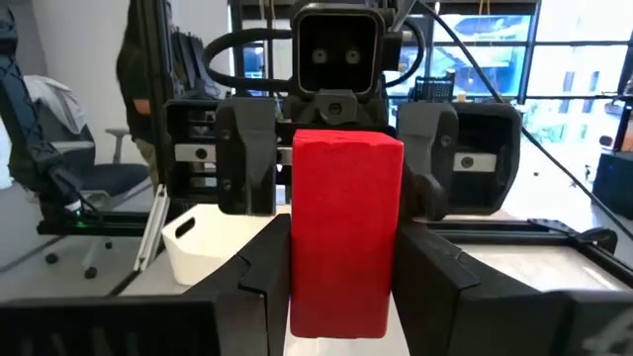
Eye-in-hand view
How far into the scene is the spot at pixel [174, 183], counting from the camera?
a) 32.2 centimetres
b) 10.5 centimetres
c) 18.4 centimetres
c

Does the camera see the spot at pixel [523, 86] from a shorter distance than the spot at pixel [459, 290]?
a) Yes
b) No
b

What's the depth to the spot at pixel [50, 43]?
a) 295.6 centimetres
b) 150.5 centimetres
a

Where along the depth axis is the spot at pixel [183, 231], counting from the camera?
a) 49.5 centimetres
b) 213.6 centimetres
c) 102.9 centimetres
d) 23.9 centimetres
a

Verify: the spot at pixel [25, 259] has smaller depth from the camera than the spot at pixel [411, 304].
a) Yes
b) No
b

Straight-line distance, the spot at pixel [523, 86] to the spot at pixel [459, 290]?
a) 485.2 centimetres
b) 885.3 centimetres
a

